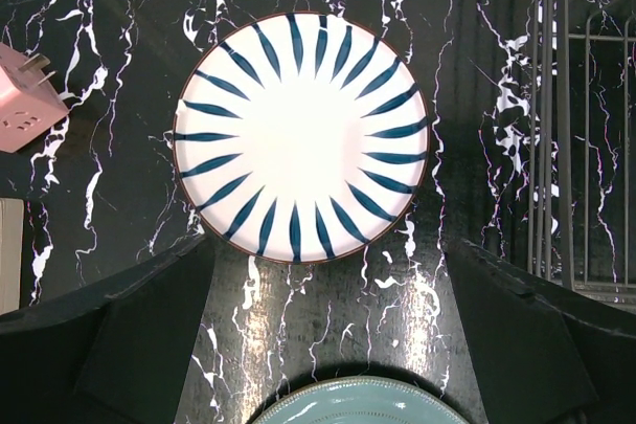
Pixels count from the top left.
Query: left or right of the gripper, the teal plate at (351,410)?
Result: Right.
